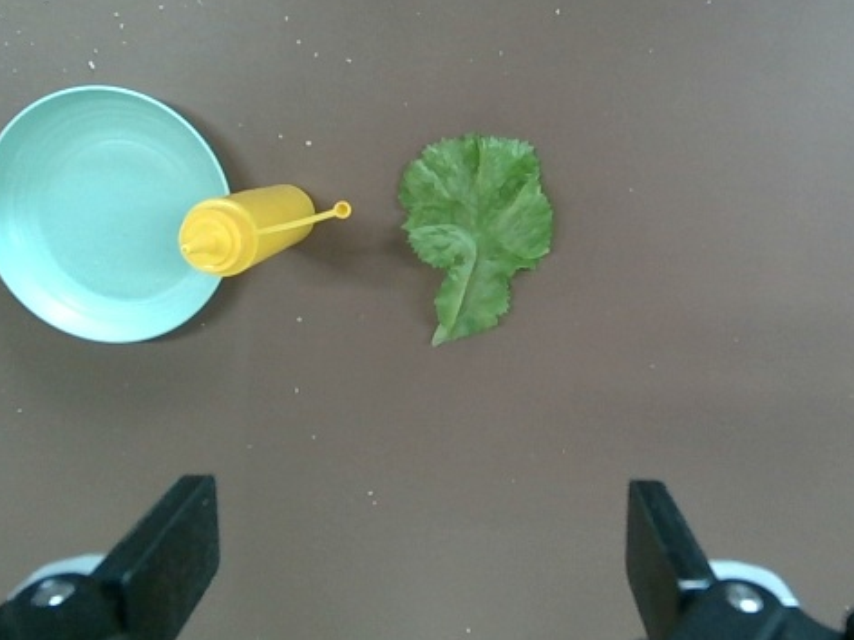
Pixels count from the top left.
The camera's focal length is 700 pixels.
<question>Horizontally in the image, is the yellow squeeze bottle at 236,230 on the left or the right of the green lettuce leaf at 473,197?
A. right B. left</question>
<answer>B</answer>
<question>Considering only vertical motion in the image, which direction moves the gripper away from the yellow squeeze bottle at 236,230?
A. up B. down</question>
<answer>B</answer>
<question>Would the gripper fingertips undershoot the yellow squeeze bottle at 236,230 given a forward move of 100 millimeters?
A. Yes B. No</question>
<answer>A</answer>
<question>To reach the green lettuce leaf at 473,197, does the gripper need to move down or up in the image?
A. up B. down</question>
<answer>A</answer>
